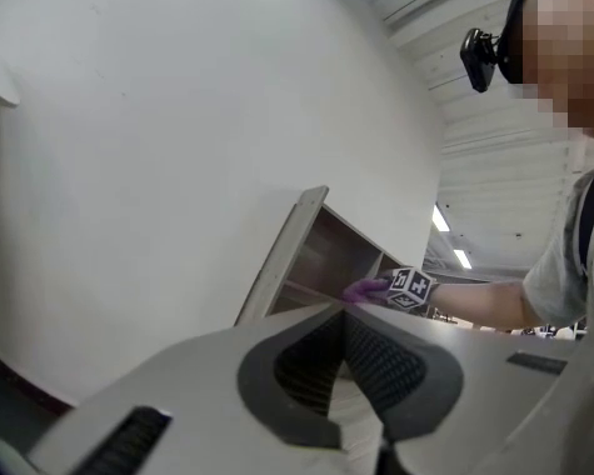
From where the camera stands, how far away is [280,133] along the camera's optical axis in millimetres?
534

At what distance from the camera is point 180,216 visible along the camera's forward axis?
43.3 centimetres

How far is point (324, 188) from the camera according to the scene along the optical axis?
0.475 m

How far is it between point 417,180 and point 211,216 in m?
1.108

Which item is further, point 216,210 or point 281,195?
point 281,195

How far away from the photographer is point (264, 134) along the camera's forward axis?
51.0 centimetres

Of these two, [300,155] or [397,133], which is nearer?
[300,155]

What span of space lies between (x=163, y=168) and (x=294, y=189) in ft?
1.197

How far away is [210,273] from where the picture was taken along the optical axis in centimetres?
48.0

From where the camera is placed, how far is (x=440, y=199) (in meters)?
2.402

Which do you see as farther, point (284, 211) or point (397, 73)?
point (397, 73)

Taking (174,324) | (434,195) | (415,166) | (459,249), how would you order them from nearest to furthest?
(174,324), (415,166), (434,195), (459,249)

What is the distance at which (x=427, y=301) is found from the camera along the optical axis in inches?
15.15

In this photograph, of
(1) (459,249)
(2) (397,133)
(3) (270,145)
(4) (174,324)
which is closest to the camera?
(4) (174,324)

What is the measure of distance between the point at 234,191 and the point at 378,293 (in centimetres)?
47.3

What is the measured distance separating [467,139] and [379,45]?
137.0 centimetres

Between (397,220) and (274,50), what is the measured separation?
91.9 cm

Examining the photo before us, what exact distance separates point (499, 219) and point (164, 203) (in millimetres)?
3786

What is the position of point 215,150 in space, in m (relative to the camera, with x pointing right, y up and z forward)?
(-0.219, 0.222, 0.453)

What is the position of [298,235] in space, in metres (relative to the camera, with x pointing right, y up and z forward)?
(0.003, 0.004, 0.465)

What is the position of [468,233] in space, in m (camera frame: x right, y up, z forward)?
(3.288, -0.007, 2.784)

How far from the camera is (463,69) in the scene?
2.465ft

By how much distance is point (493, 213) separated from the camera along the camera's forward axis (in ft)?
6.349
